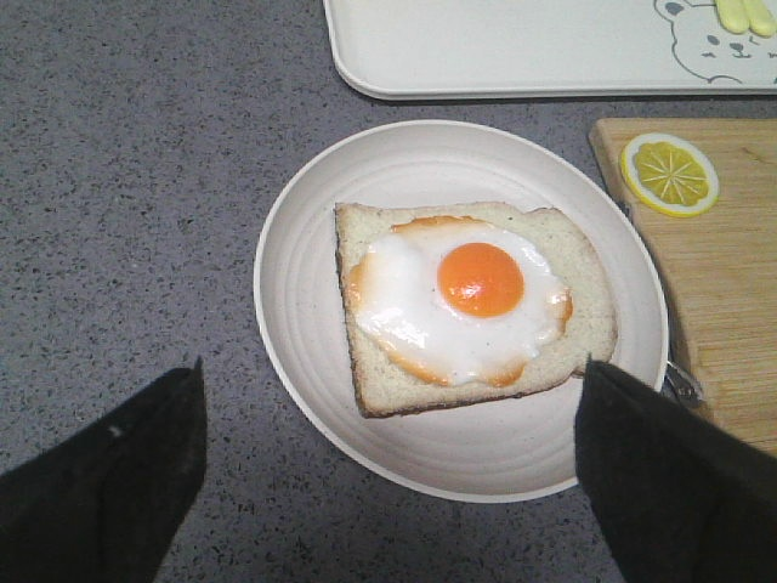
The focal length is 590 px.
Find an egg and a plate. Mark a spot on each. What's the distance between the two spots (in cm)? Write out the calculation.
Egg: at (454, 294), depth ≈ 27.9 cm
Plate: at (503, 450), depth ≈ 26.9 cm
Difference in the image plane ≈ 7.2 cm
Depth difference = 27.9 - 26.9 = 1.0 cm
Straight-line distance = √(difference in the image plane² + depth difference²) = √(7.2² + 1.0²) = 7.3 cm
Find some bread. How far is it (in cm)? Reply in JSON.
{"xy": [390, 391], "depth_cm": 26.2}
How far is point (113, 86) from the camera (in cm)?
34.2
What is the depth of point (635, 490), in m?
0.09
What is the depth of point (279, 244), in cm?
29.0
